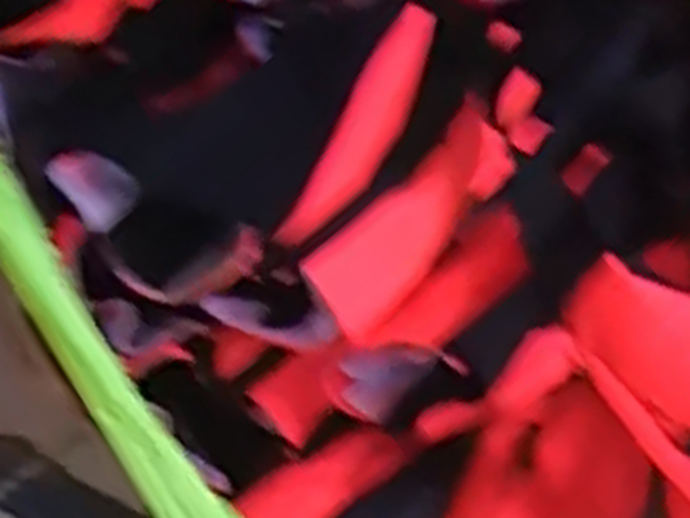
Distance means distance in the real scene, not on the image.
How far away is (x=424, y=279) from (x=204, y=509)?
5.94 inches

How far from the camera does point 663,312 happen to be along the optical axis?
20.38 inches

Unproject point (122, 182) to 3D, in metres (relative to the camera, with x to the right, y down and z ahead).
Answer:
(-0.097, -0.033, 0.569)

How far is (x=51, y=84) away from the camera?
0.578 metres

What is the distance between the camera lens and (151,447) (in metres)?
0.530

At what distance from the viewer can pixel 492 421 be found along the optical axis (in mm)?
632

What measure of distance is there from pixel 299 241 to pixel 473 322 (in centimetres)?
8.7

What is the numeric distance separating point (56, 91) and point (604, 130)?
29.3cm

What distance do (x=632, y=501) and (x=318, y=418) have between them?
16.5 centimetres

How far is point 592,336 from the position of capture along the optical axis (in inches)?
21.62

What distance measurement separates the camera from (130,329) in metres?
0.595

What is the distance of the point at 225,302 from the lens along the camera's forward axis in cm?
60.1

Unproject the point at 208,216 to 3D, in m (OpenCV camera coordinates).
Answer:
(-0.060, -0.018, 0.571)

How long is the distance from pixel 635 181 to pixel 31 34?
0.310 m

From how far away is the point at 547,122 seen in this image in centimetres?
67.8

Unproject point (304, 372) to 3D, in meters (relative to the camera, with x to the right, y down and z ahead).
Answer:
(-0.020, 0.055, 0.606)

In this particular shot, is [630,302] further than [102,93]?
No

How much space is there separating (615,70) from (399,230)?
191 mm

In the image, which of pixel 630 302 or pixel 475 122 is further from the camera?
pixel 475 122

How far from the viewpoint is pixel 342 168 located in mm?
592
